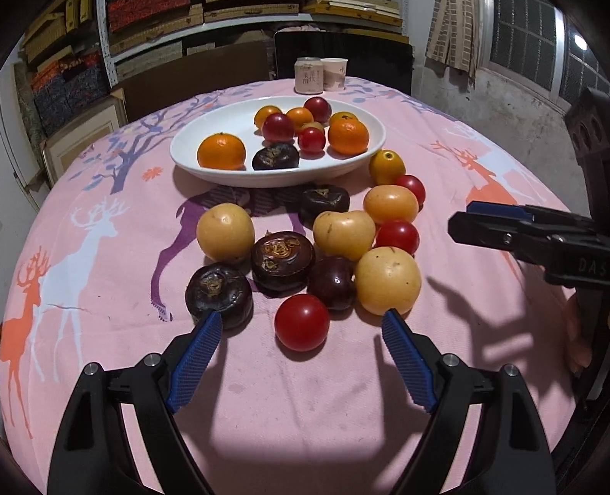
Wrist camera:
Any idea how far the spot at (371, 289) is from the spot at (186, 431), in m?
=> Roughly 0.133 m.
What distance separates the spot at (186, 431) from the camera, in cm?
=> Roughly 8.7 cm.
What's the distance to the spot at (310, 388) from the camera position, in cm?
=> Roughly 10.9 cm.
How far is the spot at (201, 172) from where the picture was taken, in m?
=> Roughly 0.176 m.
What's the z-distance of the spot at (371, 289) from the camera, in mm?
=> Roughly 124 mm.
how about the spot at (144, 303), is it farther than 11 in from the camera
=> Nope.
